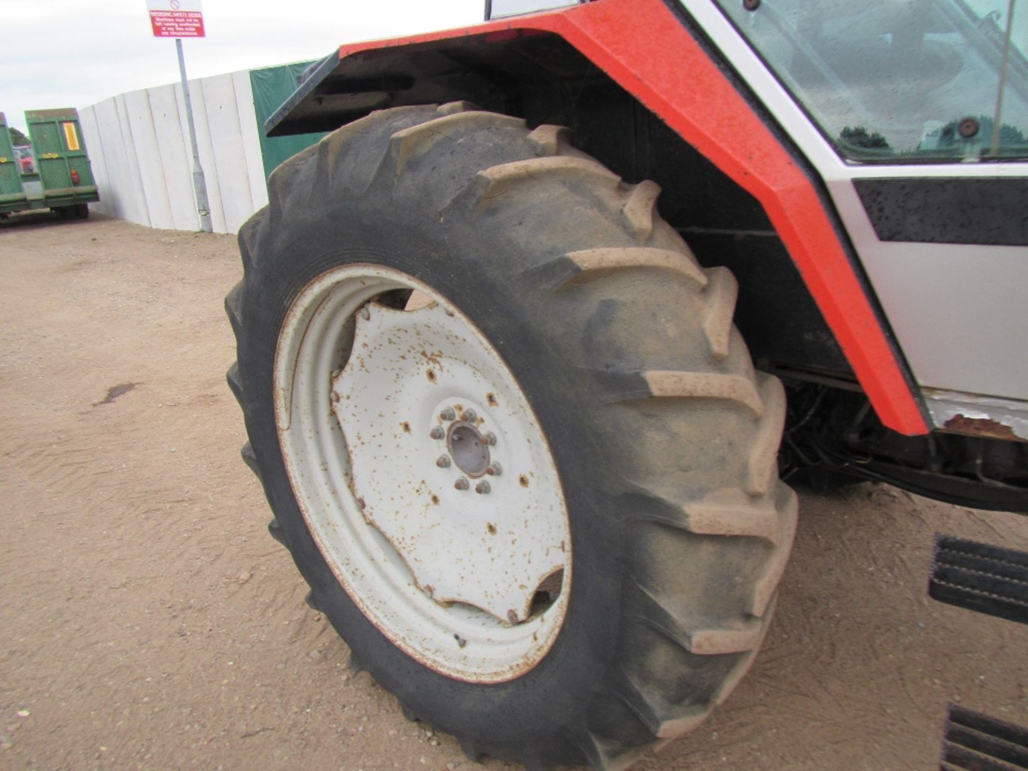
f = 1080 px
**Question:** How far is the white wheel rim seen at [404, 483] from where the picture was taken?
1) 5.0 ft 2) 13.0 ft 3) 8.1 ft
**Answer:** 3)

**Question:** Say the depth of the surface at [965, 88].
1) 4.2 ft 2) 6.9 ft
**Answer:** 2)

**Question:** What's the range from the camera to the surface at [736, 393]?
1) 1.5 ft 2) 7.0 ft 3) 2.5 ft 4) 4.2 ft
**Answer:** 2)

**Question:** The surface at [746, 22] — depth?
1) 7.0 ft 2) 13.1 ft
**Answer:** 1)

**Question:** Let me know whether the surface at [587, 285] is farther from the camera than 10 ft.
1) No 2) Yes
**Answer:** 1)

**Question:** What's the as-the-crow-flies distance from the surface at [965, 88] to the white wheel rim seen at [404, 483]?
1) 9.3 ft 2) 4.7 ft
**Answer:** 2)

